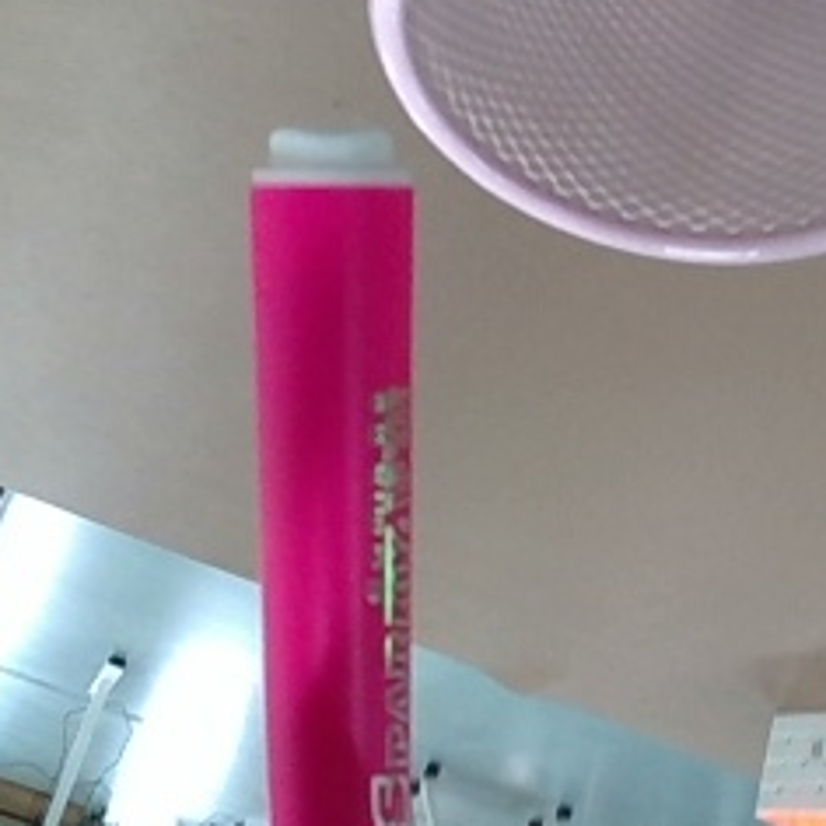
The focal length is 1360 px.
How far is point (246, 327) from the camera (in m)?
0.504
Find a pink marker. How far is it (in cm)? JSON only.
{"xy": [330, 204], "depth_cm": 12.0}
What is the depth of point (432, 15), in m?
0.204
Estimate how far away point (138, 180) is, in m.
0.429
